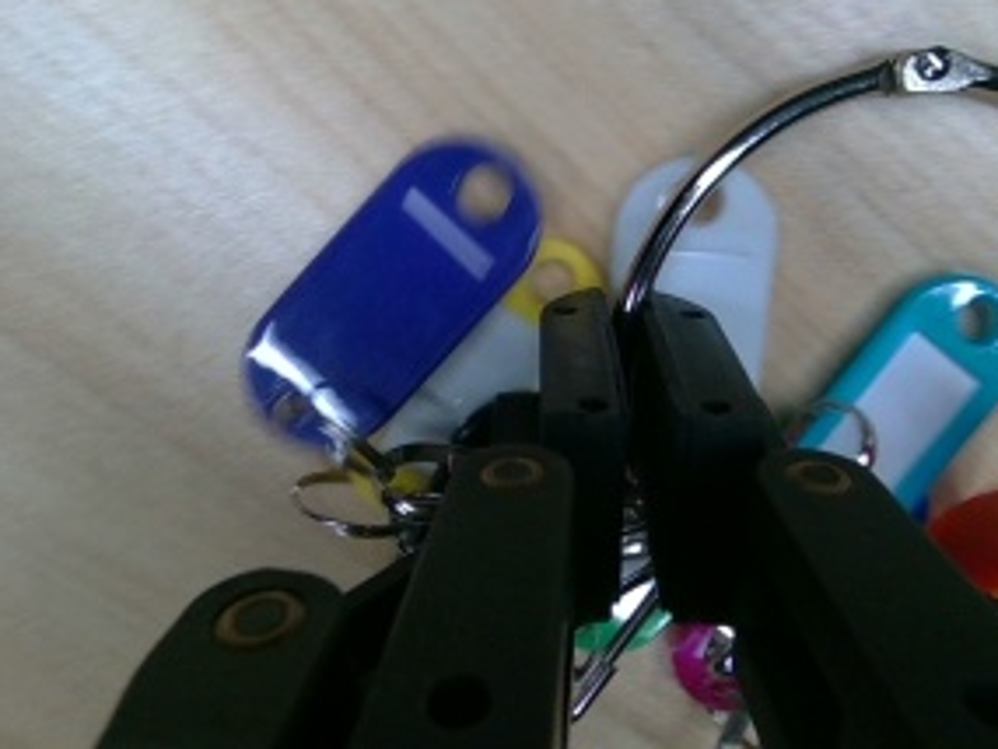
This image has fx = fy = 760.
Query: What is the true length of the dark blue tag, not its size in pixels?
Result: about 50 mm
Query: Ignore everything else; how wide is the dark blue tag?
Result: about 21 mm
